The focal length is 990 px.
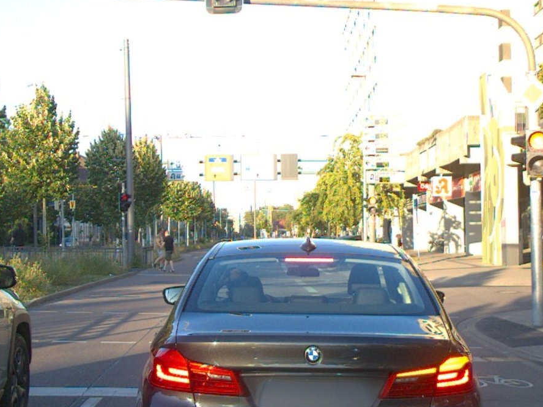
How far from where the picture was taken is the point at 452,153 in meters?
51.6

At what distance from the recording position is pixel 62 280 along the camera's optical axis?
26.2 metres

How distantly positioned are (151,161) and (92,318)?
4477 centimetres

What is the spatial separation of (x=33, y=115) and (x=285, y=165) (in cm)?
4204

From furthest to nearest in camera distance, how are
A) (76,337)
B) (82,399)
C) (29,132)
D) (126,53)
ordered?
(126,53)
(29,132)
(76,337)
(82,399)

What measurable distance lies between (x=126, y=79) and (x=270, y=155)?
31.2m

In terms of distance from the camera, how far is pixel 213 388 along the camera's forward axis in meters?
4.60

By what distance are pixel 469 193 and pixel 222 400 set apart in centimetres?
5242

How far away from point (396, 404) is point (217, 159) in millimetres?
71019

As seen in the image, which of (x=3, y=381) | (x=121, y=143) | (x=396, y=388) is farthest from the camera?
(x=121, y=143)

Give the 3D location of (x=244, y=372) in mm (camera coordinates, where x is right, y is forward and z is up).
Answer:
(-125, 4543, -745)

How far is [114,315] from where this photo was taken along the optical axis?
18.3 m

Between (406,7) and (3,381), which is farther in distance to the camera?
(406,7)

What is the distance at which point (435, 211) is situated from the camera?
70019mm

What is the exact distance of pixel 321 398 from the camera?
14.8 ft

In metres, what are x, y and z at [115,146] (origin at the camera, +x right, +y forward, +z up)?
(-8.24, 52.08, 2.84)

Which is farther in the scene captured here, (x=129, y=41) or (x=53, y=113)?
(x=129, y=41)

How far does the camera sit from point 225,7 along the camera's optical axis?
16.6 metres

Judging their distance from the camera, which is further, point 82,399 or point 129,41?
point 129,41

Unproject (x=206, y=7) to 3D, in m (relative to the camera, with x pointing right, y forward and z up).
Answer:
(-1.09, 16.57, 3.13)

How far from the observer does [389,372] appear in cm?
447

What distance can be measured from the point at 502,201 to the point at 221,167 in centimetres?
3610

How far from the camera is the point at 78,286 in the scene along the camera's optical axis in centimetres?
2556
